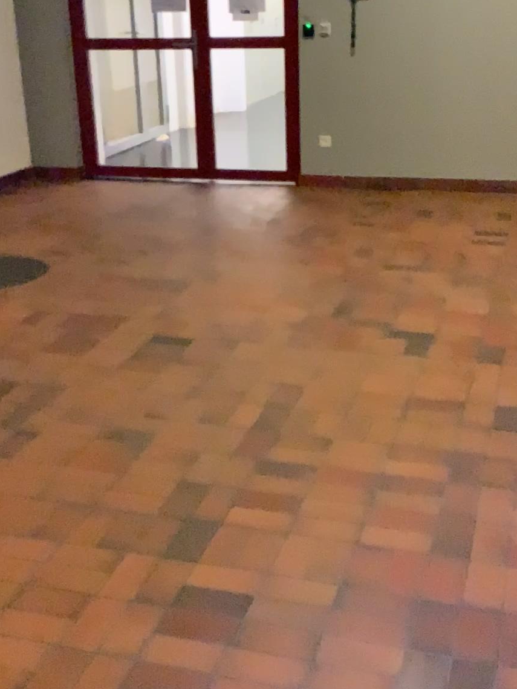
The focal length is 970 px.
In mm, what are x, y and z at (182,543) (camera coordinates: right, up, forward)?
(-215, -563, 2784)

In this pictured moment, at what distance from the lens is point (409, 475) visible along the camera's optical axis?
3126 mm

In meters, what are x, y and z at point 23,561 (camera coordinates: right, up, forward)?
(-0.65, -0.60, 2.71)

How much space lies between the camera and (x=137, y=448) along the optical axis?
3342mm

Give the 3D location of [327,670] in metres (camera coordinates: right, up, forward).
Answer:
(0.16, -0.75, 2.27)

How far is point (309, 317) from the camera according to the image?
455 cm

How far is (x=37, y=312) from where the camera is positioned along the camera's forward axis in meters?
4.68

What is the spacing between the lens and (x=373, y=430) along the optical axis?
3.44 m

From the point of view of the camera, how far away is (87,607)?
8.23ft

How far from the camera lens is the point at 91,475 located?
316cm

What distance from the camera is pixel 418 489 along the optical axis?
3.04 m

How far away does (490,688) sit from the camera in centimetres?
219
